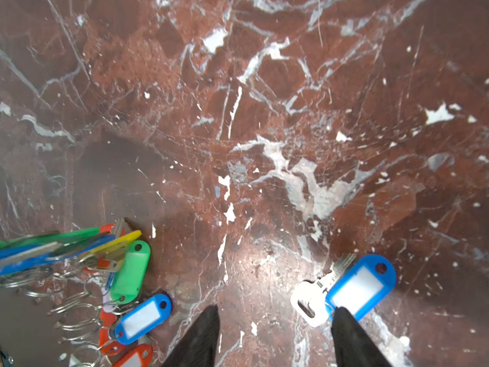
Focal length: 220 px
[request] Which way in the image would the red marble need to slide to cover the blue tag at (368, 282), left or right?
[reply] Right.
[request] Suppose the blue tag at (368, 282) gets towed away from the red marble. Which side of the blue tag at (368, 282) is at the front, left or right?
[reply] Right.
